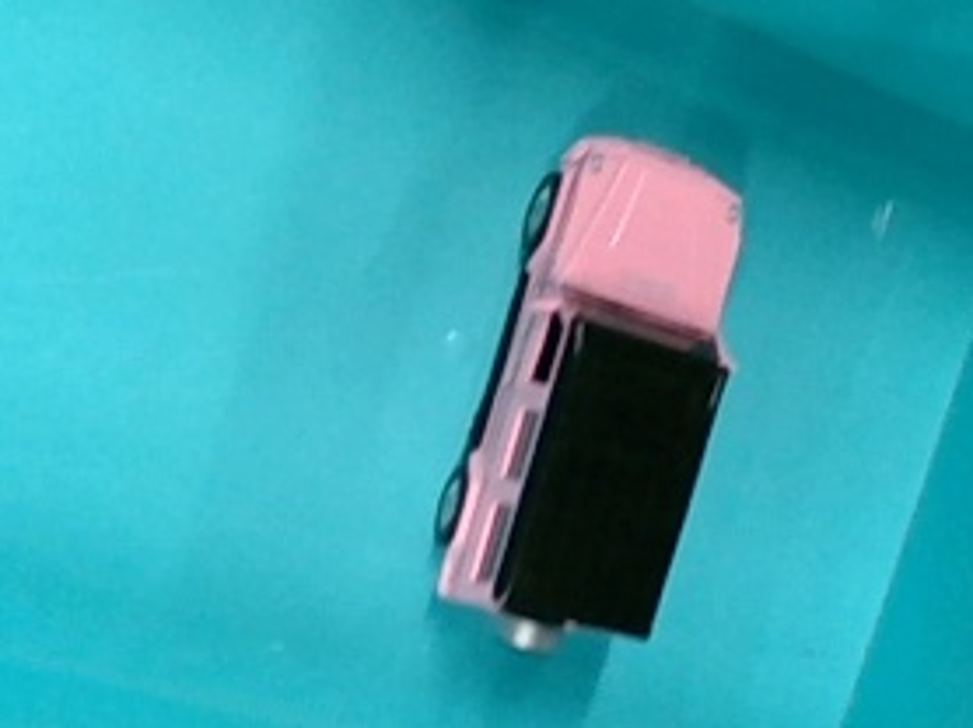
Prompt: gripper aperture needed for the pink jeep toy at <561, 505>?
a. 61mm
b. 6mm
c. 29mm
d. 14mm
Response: a.

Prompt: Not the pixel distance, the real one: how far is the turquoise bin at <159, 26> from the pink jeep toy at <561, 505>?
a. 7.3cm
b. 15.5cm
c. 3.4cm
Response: b.

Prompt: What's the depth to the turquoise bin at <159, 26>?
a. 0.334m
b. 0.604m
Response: a.

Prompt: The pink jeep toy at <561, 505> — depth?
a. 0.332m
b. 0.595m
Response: a.

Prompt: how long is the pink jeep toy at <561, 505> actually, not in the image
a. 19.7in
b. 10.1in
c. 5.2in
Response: c.

